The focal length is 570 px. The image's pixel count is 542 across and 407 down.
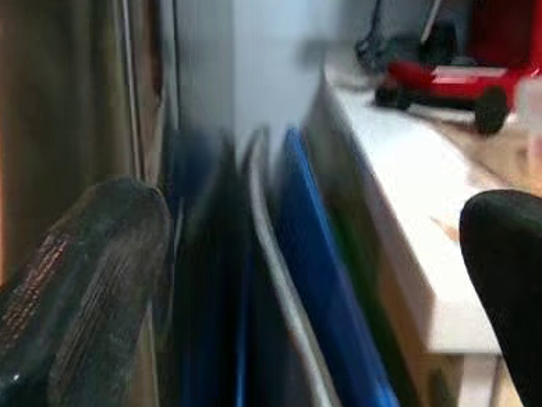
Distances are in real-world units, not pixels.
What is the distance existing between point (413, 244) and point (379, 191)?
0.08 metres

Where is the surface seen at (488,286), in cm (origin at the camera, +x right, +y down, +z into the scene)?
(3.7, 1.4, 9.8)

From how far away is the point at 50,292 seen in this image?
6.8cm

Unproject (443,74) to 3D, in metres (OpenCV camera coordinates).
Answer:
(0.181, -0.134, 0.584)

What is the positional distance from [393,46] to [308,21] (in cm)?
13.2

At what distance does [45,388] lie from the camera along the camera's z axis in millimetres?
61

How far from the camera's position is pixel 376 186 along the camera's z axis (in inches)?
15.22

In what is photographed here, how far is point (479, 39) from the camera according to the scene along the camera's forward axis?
0.70 meters

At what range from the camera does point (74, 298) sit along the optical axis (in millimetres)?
68

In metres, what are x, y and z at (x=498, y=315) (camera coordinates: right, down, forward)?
(0.038, 0.018, 0.096)

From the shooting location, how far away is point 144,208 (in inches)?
3.59

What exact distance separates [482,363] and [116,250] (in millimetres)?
233

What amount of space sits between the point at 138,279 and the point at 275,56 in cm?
74.4

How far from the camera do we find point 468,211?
0.345ft

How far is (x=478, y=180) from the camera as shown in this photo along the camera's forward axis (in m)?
0.38

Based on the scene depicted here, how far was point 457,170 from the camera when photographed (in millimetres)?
400
